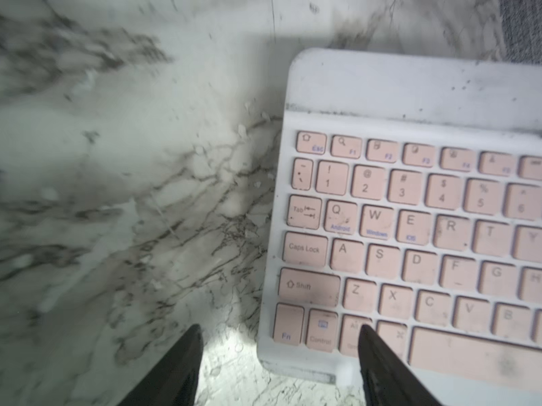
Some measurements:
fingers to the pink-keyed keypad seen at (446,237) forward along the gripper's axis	2.2 centimeters.
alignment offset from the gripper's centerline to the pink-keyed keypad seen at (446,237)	Right by 7.7 centimeters / up by 3.1 centimeters.
